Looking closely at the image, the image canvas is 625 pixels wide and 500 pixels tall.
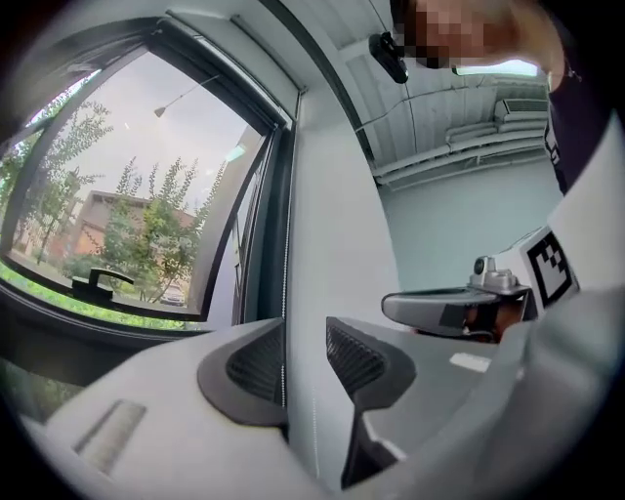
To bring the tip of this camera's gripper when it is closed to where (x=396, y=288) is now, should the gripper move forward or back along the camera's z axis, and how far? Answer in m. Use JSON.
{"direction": "forward", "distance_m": 0.090}

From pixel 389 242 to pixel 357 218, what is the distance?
0.079 metres

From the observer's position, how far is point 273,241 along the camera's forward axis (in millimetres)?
342

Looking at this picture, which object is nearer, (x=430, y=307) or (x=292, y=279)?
(x=430, y=307)

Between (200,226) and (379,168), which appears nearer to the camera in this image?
(200,226)

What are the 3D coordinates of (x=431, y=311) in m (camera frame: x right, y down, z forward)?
(0.098, 0.051, 0.093)

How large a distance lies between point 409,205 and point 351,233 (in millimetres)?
1826

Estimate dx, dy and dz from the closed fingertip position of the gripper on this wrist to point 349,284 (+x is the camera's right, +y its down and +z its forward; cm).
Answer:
(6.3, 1.2, 13.9)

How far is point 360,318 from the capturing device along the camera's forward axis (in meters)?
0.218

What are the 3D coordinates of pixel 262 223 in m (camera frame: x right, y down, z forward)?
(-0.114, -0.060, 0.349)

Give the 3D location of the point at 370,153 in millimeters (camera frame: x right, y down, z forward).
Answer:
(774, -1175, 1584)

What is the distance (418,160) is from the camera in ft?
4.194

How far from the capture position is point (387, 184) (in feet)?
5.674

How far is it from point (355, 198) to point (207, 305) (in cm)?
50.1

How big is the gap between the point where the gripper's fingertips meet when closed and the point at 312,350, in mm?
197

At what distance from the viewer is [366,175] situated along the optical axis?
0.291 meters

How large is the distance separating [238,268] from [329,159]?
15.04 inches

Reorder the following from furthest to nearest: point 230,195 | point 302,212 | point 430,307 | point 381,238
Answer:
point 230,195 > point 302,212 > point 381,238 > point 430,307

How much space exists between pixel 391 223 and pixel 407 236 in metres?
0.267

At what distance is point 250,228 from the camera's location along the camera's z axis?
0.331 metres

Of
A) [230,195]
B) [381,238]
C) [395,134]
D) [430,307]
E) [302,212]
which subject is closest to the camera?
[430,307]

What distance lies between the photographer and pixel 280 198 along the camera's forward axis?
0.387 m

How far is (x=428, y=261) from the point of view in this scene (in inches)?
49.56

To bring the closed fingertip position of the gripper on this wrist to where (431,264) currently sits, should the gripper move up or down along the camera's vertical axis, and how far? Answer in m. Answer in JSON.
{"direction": "down", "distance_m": 0.115}

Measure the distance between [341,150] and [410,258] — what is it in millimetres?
1465

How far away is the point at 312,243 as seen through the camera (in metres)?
0.324

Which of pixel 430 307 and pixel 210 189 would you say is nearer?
pixel 430 307
